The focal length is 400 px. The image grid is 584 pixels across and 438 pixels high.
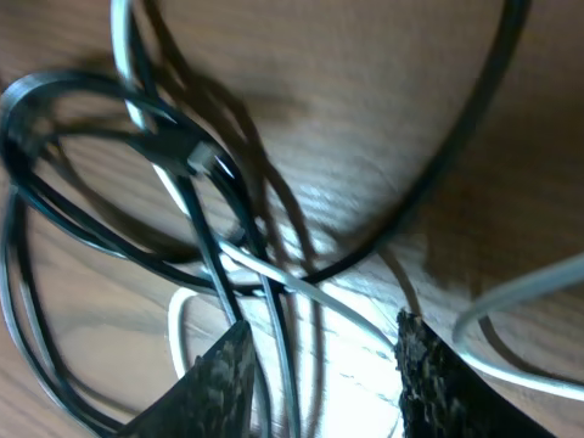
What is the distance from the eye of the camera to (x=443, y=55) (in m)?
0.10

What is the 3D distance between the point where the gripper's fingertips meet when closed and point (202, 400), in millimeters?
37

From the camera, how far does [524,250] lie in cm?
9.9

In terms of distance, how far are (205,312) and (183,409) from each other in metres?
0.09

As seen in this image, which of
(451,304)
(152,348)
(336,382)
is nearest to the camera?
(451,304)

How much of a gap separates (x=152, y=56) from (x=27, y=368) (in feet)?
0.52

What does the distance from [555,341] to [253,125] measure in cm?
10.5

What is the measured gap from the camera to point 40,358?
18.7 cm

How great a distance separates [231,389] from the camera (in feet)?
0.24

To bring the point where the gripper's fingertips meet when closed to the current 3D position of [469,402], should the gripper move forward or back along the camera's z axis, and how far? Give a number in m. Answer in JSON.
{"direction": "back", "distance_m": 0.037}

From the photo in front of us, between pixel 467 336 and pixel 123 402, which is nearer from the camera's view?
pixel 467 336

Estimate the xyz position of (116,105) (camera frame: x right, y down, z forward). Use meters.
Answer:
(-0.061, -0.040, 0.141)

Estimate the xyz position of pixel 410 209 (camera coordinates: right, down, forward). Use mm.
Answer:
(33, -3, 108)

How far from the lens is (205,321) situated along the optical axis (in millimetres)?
146

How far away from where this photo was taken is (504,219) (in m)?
0.10

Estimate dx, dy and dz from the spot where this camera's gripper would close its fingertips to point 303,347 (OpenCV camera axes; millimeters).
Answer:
(-2, 8, 37)

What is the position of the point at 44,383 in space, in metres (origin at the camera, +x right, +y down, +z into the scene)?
(-0.114, 0.076, 0.188)

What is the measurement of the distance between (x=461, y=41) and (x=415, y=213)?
0.04 meters

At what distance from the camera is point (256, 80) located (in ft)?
0.39

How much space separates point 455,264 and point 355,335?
0.126 ft

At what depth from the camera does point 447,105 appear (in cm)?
10.0

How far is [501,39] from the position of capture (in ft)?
0.30

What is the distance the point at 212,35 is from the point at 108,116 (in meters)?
0.05

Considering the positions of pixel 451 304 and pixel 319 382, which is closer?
pixel 451 304

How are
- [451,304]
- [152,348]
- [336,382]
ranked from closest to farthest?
1. [451,304]
2. [336,382]
3. [152,348]

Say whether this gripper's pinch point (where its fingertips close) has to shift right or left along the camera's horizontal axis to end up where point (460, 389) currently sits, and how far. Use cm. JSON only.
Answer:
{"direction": "right", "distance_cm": 2.1}

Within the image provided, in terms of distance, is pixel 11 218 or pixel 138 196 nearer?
pixel 138 196
